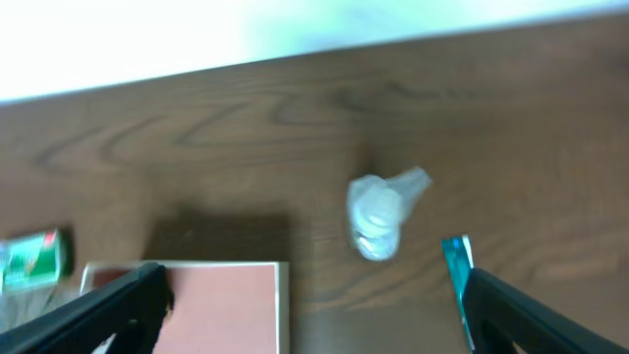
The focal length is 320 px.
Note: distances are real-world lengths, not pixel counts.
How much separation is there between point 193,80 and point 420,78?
324 mm

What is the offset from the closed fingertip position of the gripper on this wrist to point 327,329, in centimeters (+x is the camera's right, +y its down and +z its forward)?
(1.9, 14.4, 27.2)

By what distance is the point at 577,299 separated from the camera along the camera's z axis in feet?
1.192

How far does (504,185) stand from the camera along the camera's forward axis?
402 mm

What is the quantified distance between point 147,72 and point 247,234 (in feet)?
0.885

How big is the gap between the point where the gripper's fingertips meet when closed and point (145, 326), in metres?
0.046

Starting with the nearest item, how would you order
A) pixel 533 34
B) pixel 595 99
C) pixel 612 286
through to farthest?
pixel 612 286 < pixel 595 99 < pixel 533 34

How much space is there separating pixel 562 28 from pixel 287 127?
0.424 metres

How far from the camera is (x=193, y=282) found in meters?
0.387

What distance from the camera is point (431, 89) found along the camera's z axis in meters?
0.441

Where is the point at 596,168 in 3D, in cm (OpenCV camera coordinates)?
(36.2, -0.9, 40.2)

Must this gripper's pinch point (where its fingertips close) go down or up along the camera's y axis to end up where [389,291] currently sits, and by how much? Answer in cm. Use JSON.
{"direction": "down", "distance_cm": 10.2}

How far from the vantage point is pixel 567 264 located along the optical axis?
1.226 feet

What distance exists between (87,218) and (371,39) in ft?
1.492

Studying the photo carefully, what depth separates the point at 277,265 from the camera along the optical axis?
0.301 meters

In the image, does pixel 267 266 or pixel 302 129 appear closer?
pixel 267 266

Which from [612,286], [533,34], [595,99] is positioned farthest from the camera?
[533,34]

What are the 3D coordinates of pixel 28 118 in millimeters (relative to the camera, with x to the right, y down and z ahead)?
(-409, -82, 456)

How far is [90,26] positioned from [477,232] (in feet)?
1.661

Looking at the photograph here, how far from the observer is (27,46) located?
14.45 inches

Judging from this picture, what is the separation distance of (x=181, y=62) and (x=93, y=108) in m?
0.148

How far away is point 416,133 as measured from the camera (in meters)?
0.426

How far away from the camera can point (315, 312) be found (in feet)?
1.223

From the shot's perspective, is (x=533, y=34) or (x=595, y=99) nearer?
(x=595, y=99)

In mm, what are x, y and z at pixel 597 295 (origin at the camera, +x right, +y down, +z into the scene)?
(328, 138, 363)

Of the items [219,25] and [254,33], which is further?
[254,33]

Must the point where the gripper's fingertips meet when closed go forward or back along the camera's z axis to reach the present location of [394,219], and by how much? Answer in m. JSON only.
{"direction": "forward", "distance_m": 0.185}
